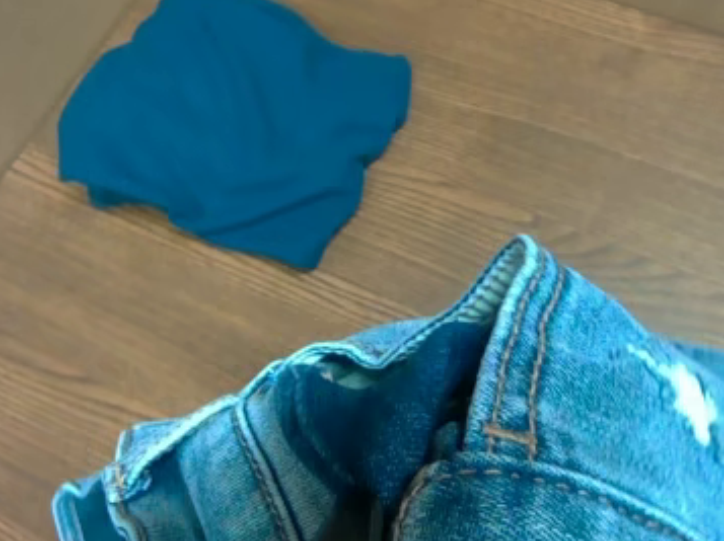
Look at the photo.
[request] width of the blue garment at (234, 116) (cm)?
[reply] 24.8
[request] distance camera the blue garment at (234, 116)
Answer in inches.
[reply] 21.8
